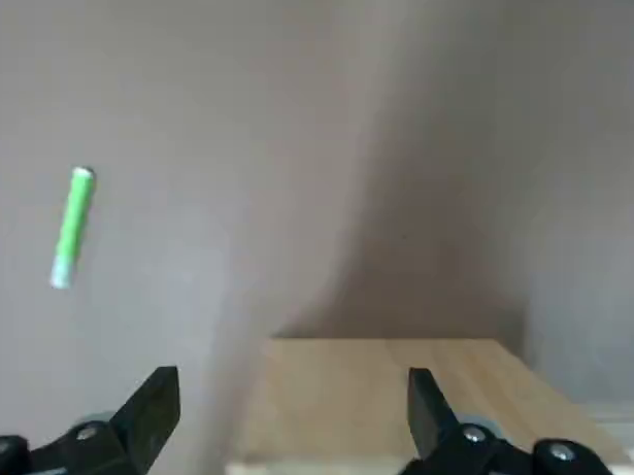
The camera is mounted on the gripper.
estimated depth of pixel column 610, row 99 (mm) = 403
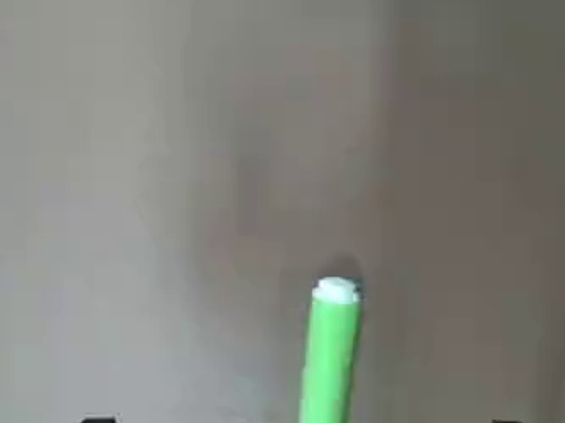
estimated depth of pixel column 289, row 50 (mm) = 185
